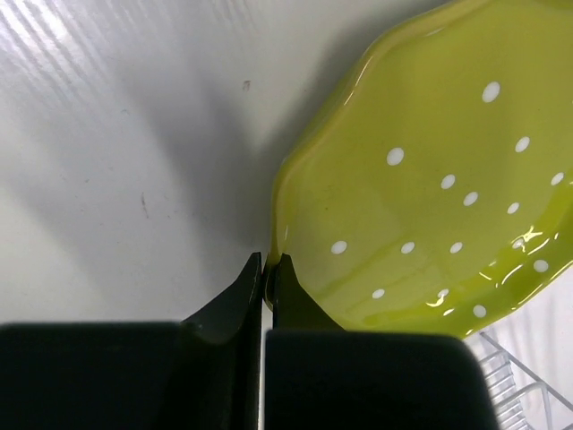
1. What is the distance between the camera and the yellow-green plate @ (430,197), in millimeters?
Looks like 150 mm.
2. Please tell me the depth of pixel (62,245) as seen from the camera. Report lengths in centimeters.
The depth is 12.3 cm.
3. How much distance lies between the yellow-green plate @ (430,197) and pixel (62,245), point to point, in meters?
Around 0.145 m.
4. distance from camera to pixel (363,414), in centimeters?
Pixel (363,414) sits about 2.9 cm away.
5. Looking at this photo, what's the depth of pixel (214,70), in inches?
It's 4.1 in away.
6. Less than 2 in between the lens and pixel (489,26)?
no
